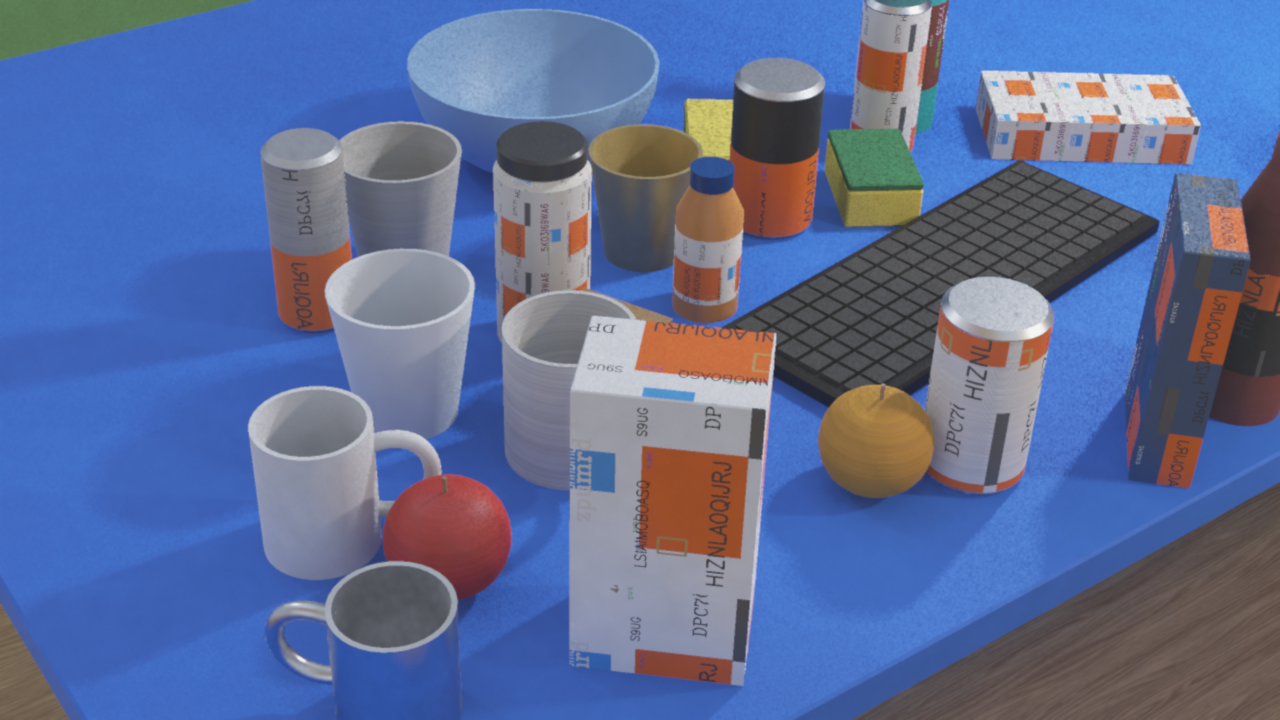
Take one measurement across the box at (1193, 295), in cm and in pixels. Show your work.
Physical size ≈ 19.1 cm
Edges: (1151, 482), (1221, 178)
Size in the image = √((1221 - 1151)² + (482 - 178)²) = 312 px
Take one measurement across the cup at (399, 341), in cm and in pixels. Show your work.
Physical size ≈ 7.8 cm
Edges: (336, 335), (465, 348)
Size in the image = √((465 - 336)² + (348 - 335)²) = 130 px
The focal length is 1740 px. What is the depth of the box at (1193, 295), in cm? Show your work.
Distance from the camera = focal length × physical size / size in the image = 1740 × 19.1 / 312 = 106.5 cm
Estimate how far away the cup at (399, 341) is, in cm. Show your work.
Distance from the camera = focal length × physical size / size in the image = 1740 × 7.8 / 130 = 104.4 cm
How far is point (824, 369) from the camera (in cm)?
115.3
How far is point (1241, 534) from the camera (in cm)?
219.1
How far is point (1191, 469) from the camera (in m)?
1.074
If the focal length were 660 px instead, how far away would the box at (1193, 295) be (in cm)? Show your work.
Distance from the camera = focal length × physical size / size in the image = 660 × 19.1 / 312 = 40.4 cm
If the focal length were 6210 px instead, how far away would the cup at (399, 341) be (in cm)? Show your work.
Distance from the camera = focal length × physical size / size in the image = 6210 × 7.8 / 130 = 372.6 cm
